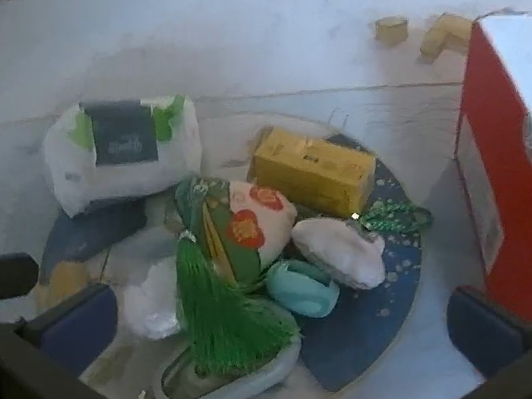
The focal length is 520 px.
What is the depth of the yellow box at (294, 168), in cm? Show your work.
Physical span ~ 7.6 cm
Edge pixels: (252, 156), (371, 190)
Span in the image = sqrt((371 - 252)**2 + (190 - 156)**2) = 124 px
Distance from the camera = focal length * physical span / span in the image = 520 * 7.6 / 124 = 31.9 cm
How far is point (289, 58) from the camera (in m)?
0.460
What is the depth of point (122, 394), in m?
0.245
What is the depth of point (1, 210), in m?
0.353
